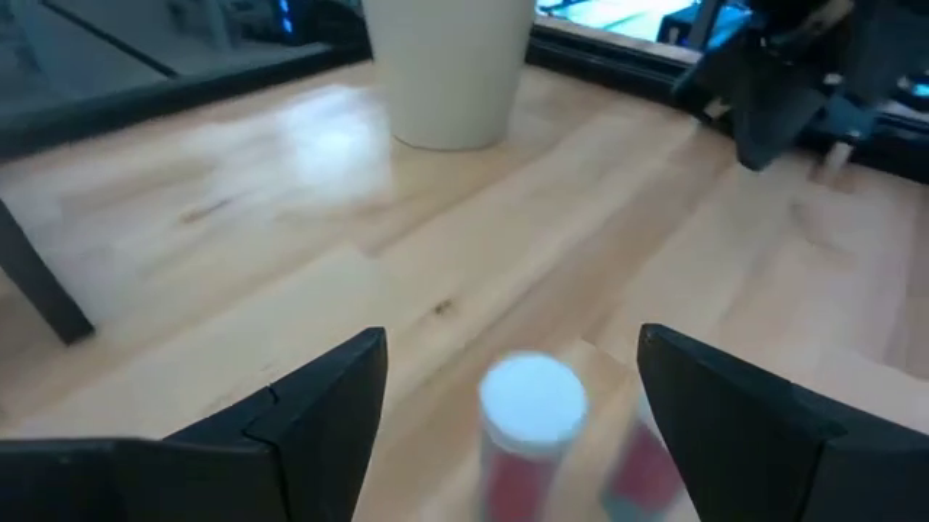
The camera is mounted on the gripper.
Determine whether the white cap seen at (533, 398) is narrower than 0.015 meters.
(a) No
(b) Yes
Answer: a
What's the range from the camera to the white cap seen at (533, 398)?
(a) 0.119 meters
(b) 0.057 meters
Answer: a
